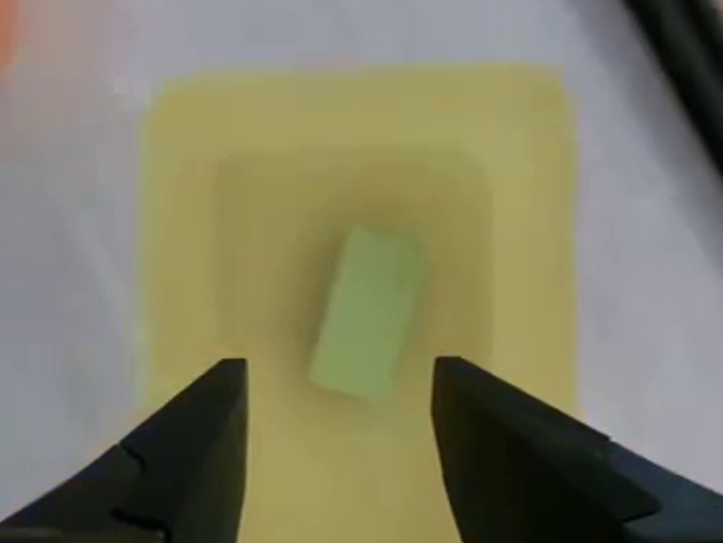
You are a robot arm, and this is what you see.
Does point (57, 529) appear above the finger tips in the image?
no

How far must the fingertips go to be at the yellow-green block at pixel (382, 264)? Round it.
0.14 meters

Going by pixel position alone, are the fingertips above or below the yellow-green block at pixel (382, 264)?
below

